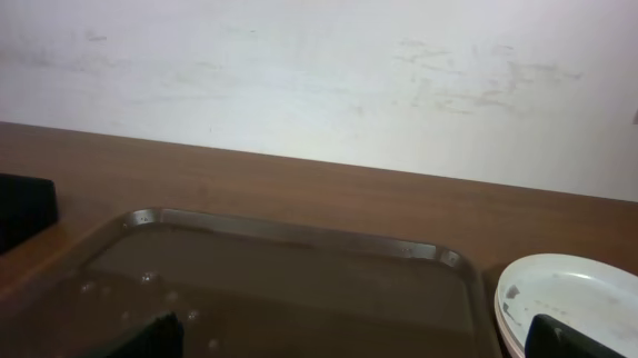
right shift needed to reach the plate at pixel (571, 288)? Answer: yes
Report the distance the plate at pixel (571, 288) lies ahead of the fingertips along the gripper's heading. [centimetres] Leave out the unit. Answer: 21.9
